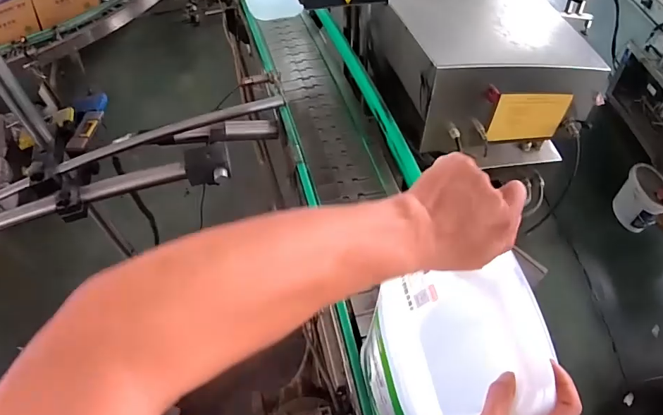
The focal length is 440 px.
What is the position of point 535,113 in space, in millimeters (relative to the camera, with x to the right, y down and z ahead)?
(468, -231, 902)

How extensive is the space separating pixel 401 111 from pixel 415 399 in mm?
759

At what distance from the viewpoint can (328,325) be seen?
2.324 ft

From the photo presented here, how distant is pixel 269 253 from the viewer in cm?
22.3

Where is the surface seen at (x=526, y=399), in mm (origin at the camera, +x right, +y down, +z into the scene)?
(164, 144, 302)

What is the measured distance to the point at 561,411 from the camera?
296 millimetres

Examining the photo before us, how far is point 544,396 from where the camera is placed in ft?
0.985

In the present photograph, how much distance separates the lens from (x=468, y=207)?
1.136ft

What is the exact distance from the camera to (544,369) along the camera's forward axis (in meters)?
0.312

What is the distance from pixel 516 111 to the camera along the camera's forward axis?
87.8 centimetres

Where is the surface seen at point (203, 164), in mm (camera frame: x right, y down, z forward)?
(-231, -84, 776)

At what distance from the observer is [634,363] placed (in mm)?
1631

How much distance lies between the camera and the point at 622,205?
2.029 metres

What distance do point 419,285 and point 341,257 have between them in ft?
0.611

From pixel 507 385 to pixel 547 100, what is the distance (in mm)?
767
